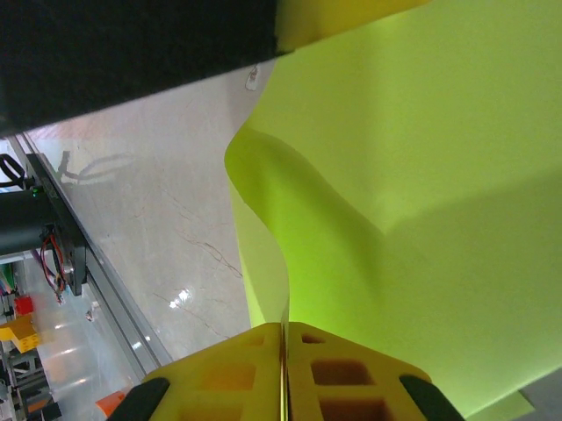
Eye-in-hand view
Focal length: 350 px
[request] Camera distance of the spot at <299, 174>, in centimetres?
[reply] 8.4 centimetres
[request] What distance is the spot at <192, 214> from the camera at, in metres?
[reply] 0.152 metres
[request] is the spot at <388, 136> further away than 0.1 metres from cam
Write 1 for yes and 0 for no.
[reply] 0
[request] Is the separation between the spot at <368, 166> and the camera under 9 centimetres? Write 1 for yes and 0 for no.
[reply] 1
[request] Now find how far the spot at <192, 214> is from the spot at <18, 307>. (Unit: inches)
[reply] 31.0 inches
